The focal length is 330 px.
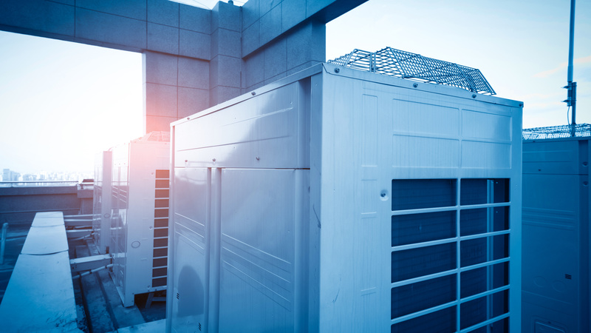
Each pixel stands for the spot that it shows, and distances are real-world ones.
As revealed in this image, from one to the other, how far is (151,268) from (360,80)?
13.4 feet

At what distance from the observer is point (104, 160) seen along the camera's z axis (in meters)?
5.98

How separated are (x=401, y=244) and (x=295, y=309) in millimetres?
458

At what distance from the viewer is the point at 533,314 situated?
2.43 metres

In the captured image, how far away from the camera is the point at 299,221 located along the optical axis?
3.55 feet

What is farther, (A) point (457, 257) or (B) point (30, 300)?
(B) point (30, 300)

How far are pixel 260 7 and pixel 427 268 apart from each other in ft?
20.9

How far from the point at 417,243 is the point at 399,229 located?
0.10 m

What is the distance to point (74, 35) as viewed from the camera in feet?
20.4

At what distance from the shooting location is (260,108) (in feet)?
4.25

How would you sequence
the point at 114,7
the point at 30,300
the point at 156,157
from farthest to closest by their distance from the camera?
the point at 114,7 → the point at 156,157 → the point at 30,300

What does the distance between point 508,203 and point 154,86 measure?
6959mm

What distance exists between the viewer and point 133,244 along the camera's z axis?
4.12 metres

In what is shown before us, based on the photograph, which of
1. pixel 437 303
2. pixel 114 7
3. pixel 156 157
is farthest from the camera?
pixel 114 7

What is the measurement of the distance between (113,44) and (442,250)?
24.1 ft

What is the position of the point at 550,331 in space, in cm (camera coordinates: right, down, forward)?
(184, 119, 237)

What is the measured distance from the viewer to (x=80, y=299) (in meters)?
4.67

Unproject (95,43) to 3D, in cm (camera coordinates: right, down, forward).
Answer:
(-398, -245, 654)

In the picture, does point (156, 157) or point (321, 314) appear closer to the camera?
point (321, 314)

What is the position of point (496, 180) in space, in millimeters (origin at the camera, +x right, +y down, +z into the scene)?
(932, 67, 1524)

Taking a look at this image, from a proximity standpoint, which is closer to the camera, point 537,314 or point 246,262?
point 246,262

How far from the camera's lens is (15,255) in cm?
643

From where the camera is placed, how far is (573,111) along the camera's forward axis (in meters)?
3.49
